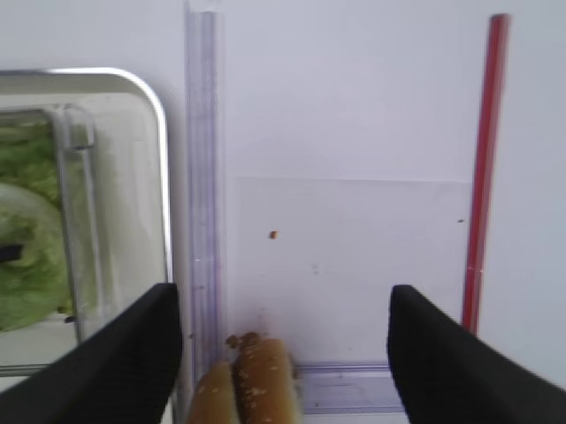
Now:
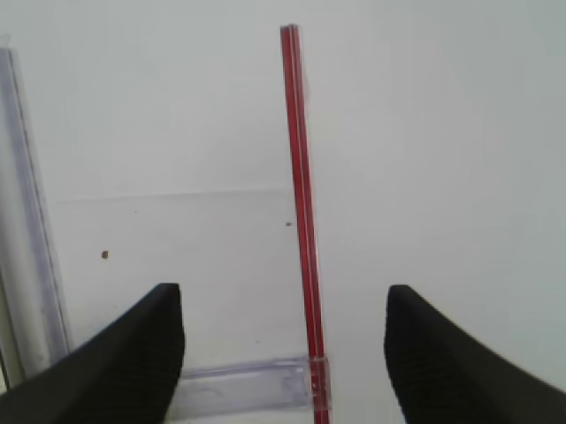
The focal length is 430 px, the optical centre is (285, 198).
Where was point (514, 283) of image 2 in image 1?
out of view
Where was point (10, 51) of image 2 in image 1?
[213, 20]
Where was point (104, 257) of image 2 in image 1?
[272, 237]
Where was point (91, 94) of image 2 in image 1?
[287, 71]
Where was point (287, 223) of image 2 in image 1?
[459, 220]
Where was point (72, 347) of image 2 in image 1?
[225, 328]
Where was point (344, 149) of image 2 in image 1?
[532, 149]
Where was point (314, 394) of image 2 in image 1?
hidden
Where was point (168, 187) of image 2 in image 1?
[347, 172]
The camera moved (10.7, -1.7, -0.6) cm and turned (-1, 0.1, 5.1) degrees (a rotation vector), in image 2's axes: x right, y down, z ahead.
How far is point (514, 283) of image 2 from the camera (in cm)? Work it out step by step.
Same point in image 1: out of view, so can't triangulate
Depth by eye: about 28.5 cm
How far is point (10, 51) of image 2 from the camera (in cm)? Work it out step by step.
Same point in image 1: (213, 20)
Lens distortion: small
Without the rotation = (213, 20) rotated by (1, -0.1, -5.1) degrees = (196, 18)
Parallax in x = 196 - 10 = 186 px
Pixels from centre = 196 - 285 = -89 px
Depth = (focal length * move right - pixels from centre * move ahead) / parallax = (430 * 10.7 - (-89) * (-0.6)) / 186 = (4601 - 53.4) / 186 = 4547.6 / 186 = 24.4 cm
